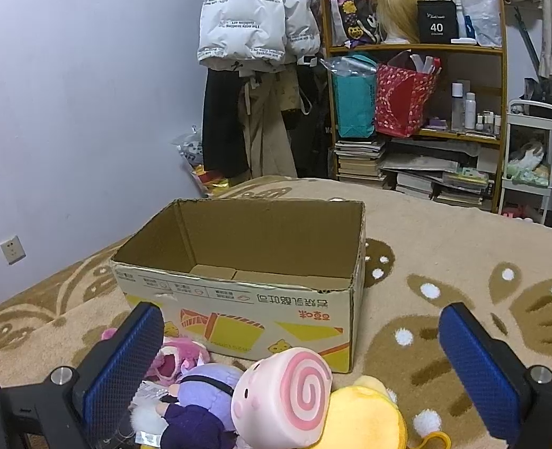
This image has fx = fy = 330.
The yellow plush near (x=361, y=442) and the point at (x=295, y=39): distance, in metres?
1.176 metres
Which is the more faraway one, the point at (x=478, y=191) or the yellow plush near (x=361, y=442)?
the point at (x=478, y=191)
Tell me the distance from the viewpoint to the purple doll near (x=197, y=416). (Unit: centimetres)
21.2 centimetres
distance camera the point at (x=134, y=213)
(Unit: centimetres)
133.6 centimetres
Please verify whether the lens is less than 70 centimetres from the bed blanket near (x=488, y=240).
yep
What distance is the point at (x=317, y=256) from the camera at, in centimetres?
39.2 centimetres
